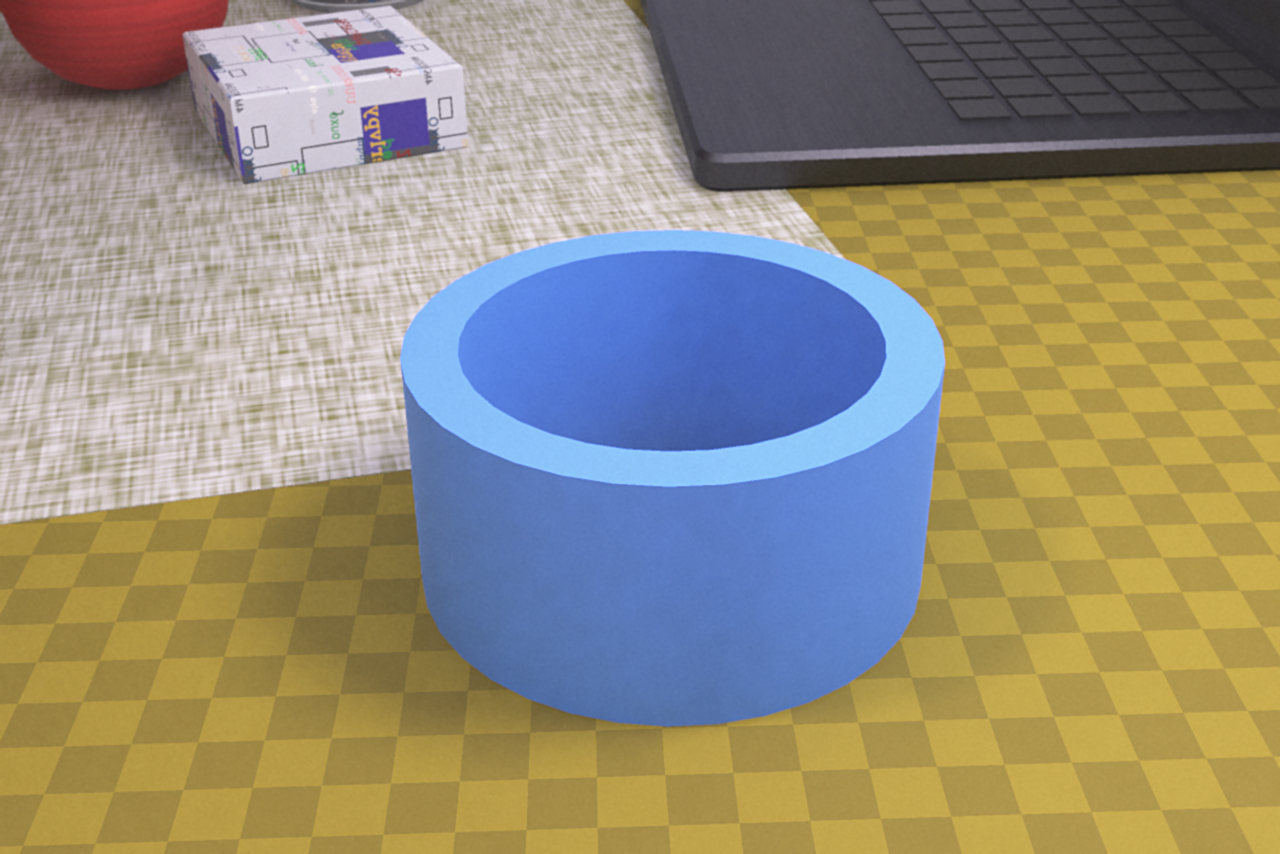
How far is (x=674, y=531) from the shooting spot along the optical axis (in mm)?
236

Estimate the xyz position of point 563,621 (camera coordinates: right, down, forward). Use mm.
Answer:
(-12, 32, 250)

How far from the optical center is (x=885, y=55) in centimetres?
52.9

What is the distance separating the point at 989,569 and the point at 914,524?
0.04 m

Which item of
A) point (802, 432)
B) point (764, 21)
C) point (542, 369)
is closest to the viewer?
point (802, 432)

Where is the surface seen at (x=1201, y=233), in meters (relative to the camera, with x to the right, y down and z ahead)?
(0.157, -0.054, 0.429)

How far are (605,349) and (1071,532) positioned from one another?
10.0 cm

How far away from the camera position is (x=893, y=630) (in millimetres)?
272

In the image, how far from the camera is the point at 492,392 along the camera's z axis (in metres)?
0.30

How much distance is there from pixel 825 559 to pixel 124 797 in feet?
0.39

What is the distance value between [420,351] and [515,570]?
4.6 centimetres

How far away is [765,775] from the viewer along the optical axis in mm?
247

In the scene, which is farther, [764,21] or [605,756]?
[764,21]

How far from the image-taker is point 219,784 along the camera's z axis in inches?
9.69

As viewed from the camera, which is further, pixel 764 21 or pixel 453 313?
pixel 764 21

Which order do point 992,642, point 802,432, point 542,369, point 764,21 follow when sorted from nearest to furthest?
1. point 802,432
2. point 992,642
3. point 542,369
4. point 764,21

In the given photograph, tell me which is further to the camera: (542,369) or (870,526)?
(542,369)

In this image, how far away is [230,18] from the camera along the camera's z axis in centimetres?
61.6

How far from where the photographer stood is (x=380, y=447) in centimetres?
33.4

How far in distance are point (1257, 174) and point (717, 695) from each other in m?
0.30

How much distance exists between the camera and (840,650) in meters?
0.26

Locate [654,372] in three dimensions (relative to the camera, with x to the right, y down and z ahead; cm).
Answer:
(0.3, -1.1, 32.0)

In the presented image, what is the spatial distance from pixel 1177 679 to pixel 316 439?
0.18 m
